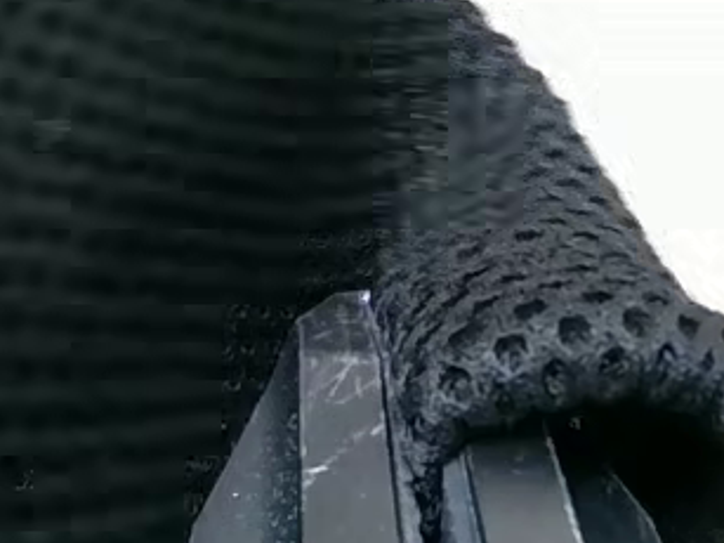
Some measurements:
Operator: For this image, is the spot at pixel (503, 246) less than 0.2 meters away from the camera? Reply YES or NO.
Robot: YES.
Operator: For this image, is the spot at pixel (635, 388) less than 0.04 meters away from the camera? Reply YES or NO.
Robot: NO.
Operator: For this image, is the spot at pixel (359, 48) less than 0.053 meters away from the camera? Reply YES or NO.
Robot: NO.
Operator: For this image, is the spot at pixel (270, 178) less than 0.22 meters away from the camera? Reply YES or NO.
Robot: YES.
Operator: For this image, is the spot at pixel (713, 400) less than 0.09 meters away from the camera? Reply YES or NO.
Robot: YES.
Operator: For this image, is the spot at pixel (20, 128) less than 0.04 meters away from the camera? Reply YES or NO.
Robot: NO.
